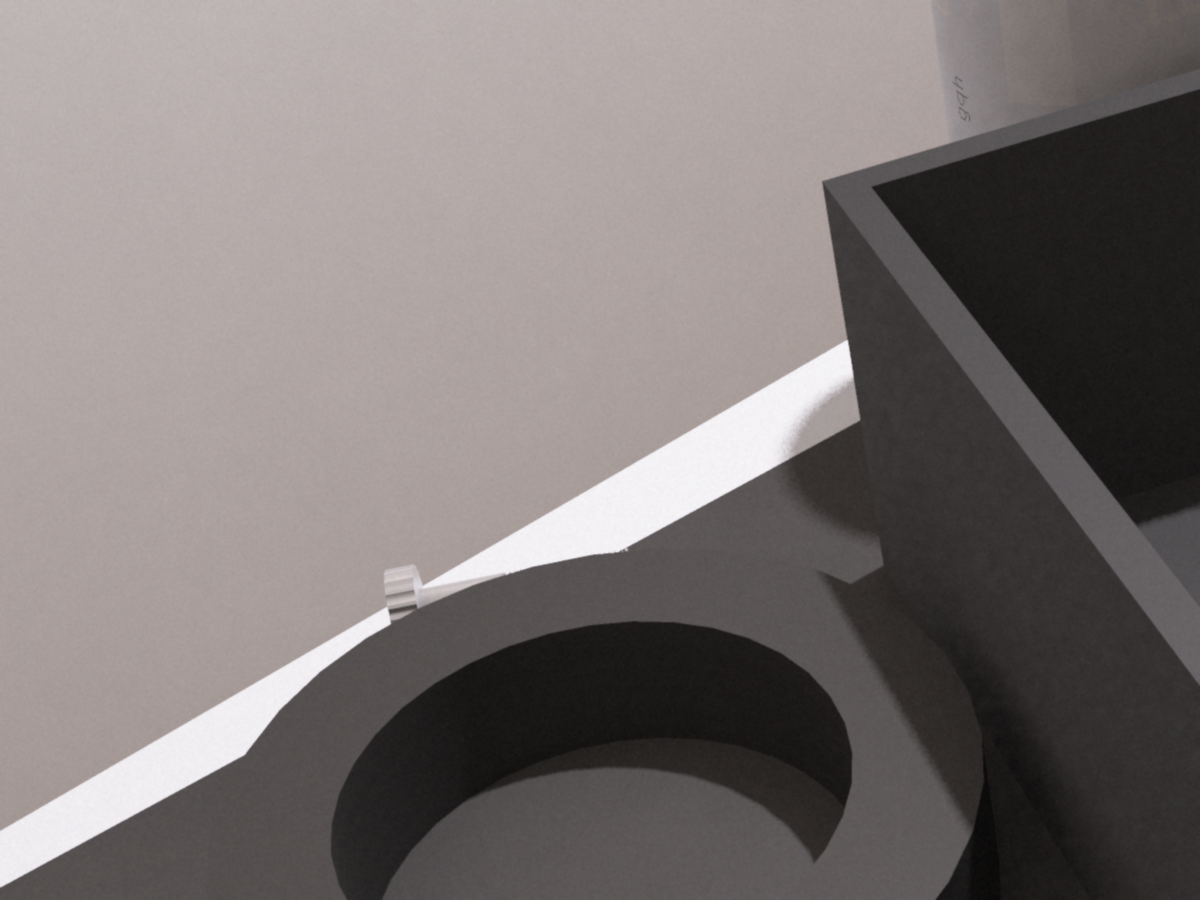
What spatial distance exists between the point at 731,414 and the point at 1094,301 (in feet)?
0.303

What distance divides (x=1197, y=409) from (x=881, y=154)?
0.563 metres

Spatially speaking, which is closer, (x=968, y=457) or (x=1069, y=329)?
(x=968, y=457)

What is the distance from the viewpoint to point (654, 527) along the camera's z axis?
472mm

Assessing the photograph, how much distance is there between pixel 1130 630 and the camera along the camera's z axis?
31.7 cm

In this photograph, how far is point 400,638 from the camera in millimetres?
417

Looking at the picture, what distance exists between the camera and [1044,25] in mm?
421

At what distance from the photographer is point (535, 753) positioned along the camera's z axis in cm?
42.3

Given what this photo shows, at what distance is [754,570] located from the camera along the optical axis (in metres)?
0.415

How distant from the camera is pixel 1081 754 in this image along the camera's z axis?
35.7 centimetres

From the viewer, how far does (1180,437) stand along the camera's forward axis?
1.454 feet

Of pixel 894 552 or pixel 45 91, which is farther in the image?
pixel 45 91

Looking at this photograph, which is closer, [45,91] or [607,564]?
[607,564]

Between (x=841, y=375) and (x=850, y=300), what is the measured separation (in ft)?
0.291

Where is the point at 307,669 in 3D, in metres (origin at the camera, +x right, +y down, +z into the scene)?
(-0.050, 0.038, 0.457)

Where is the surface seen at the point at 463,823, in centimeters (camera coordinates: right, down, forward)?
(-2.1, 5.9, 41.5)

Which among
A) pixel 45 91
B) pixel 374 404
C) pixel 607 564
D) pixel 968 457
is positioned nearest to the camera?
pixel 968 457

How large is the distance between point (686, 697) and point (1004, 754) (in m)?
0.050

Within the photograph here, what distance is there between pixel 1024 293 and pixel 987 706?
67 mm

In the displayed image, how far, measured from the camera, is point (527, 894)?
15.72 inches

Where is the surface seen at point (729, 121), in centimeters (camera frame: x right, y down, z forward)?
(4.6, -11.7, 94.4)

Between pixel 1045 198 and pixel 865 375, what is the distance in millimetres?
39

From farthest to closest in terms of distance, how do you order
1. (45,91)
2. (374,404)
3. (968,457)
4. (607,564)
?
(374,404)
(45,91)
(607,564)
(968,457)
